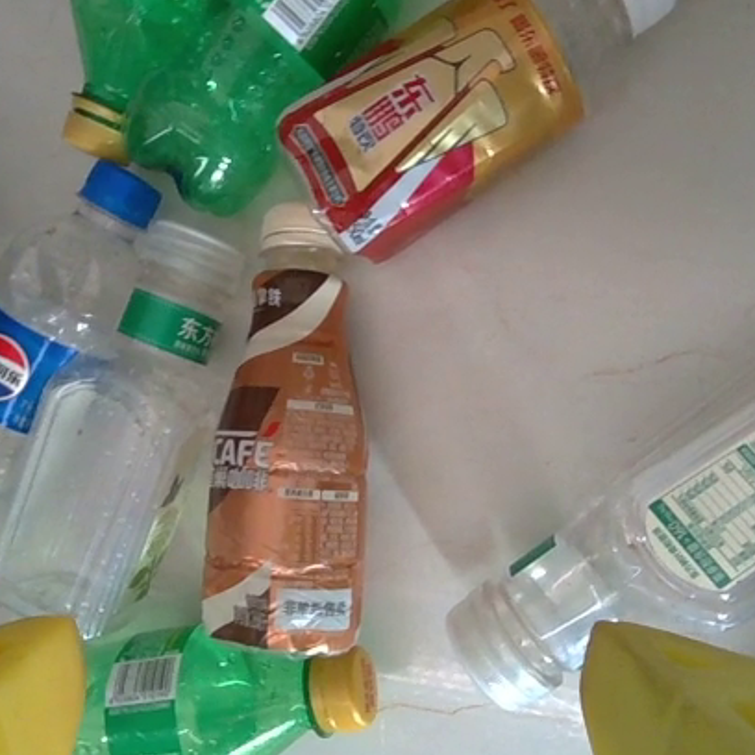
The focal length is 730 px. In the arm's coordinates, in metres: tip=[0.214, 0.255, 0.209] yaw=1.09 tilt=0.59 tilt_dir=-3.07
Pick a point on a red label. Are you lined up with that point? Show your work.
Red label: at (430, 108)
Going straight down, the gripper lands at: (500, 496)
Offset right in the picture: about -0.015 m
Offset up in the picture: about 0.128 m
Picture right, in the arm's axes = (cos(yaw), sin(yaw)) = (cos(1.09), sin(1.09)) = (0.462, 0.887)
Picture up, in the arm's axes = (-sin(yaw), cos(yaw)) = (-0.887, 0.462)
Move = offset right * picture right + offset up * picture up = -0.015 * (0.462, 0.887) + 0.128 * (-0.887, 0.462) = (-0.120, 0.046) m
Goal = tip + move = (0.214, 0.255) + (-0.120, 0.046) = (0.094, 0.301) m
Distance to move = sqrt((-0.120)^2 + 0.046^2) = 0.129 m
Lined up (within 0.02 m)? 0.129 >= 0.02, so no
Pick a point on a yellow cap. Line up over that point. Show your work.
Yellow cap: at (343, 691)
Going straight down, the gripper lands at: (500, 496)
Offset right in the picture: about -0.050 m
Offset up in the picture: about -0.067 m
Picture right, in the arm's axes = (cos(yaw), sin(yaw)) = (cos(1.09), sin(1.09)) = (0.462, 0.887)
Picture up, in the arm's axes = (-sin(yaw), cos(yaw)) = (-0.887, 0.462)
Move = offset right * picture right + offset up * picture up = -0.050 * (0.462, 0.887) + (-0.067) * (-0.887, 0.462) = (0.036, -0.075) m
Goal = tip + move = (0.214, 0.255) + (0.036, -0.075) = (0.250, 0.180) m
Distance to move = sqrt(0.036^2 + (-0.075)^2) = 0.083 m
Lined up already (within 0.02 m)? 0.083 >= 0.02, so no
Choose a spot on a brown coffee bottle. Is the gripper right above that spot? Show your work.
Brown coffee bottle: at (289, 491)
Going straight down, the gripper lands at: (500, 496)
Offset right in the picture: about -0.064 m
Offset up in the picture: about 0.005 m
Picture right, in the arm's axes = (cos(yaw), sin(yaw)) = (cos(1.09), sin(1.09)) = (0.462, 0.887)
Picture up, in the arm's axes = (-sin(yaw), cos(yaw)) = (-0.887, 0.462)
Move = offset right * picture right + offset up * picture up = -0.064 * (0.462, 0.887) + 0.005 * (-0.887, 0.462) = (-0.034, -0.054) m
Goal = tip + move = (0.214, 0.255) + (-0.034, -0.054) = (0.180, 0.201) m
Distance to move = sqrt((-0.034)^2 + (-0.054)^2) = 0.064 m
Lined up (within 0.02 m)? 0.064 >= 0.02, so no
